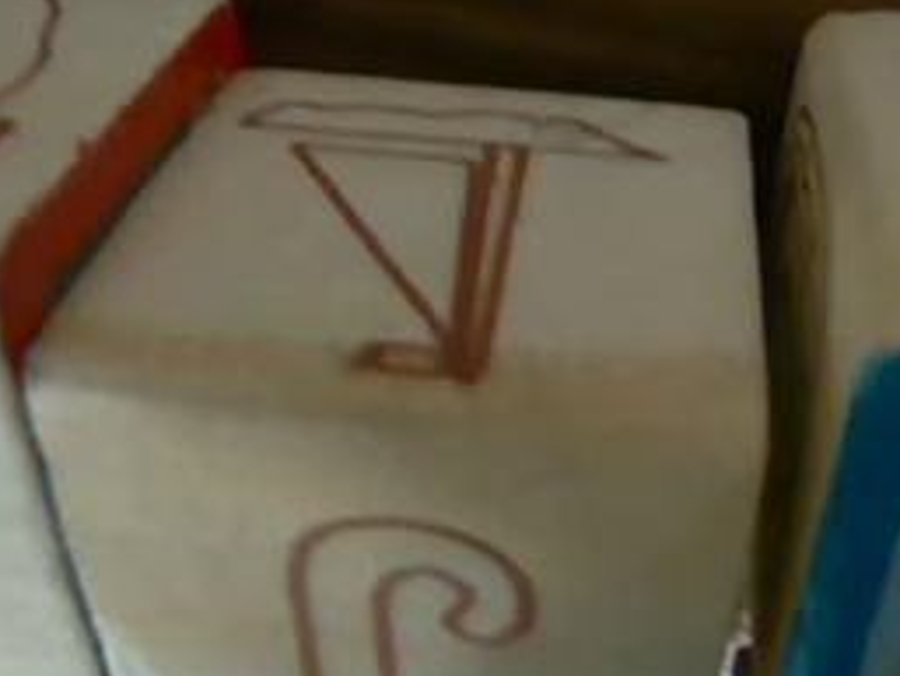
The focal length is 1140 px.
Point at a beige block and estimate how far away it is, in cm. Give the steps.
Location: (397, 376)
Edges: (30, 397), (759, 468)
Apparent size = √((759 - 30)² + (468 - 397)²) = 732 px
Real size ≈ 2.9 cm
Depth = focal length · real size / apparent size = 1140 · 2.9 / 732 = 4.5 cm
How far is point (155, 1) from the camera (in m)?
0.061
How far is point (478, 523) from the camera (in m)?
0.047
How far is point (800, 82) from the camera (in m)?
0.062
